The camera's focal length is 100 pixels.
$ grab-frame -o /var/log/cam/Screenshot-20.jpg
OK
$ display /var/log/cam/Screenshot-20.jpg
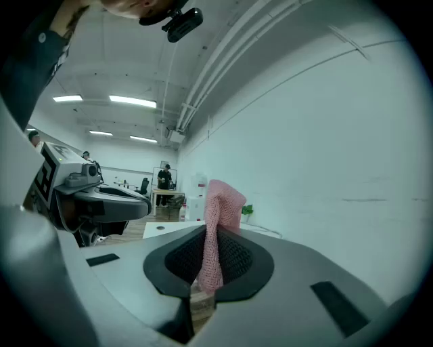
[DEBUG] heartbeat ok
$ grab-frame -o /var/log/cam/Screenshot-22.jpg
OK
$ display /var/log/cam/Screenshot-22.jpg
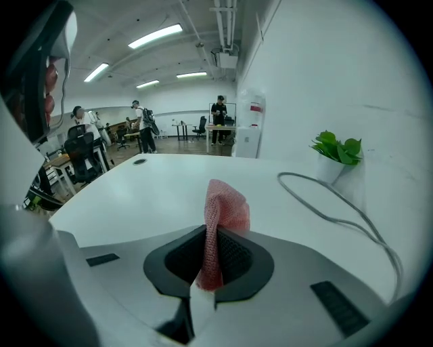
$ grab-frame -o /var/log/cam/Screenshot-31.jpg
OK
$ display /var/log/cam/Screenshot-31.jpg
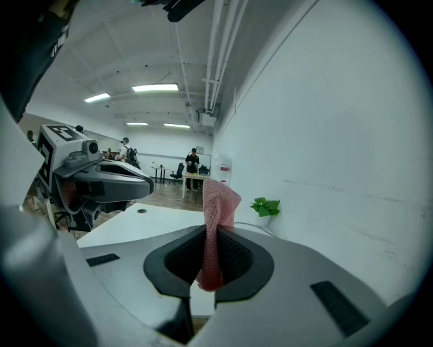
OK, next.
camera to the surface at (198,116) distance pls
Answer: The camera is separated from the surface at (198,116) by 3.48 metres.
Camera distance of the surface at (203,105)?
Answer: The distance from the camera to the surface at (203,105) comes out to 3.14 metres.
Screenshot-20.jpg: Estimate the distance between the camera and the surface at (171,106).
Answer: The range from the camera to the surface at (171,106) is 2.69 metres.
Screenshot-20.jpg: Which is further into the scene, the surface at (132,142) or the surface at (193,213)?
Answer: Between the surface at (132,142) and the surface at (193,213), the greater distance from the camera belongs to the surface at (132,142).
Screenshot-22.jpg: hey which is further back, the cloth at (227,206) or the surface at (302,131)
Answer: Between the cloth at (227,206) and the surface at (302,131), the greater distance from the camera belongs to the surface at (302,131).
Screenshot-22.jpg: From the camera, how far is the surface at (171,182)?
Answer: From the lens, the surface at (171,182) is about 0.27 metres away.
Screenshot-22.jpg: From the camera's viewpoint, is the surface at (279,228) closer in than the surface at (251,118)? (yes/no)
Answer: yes
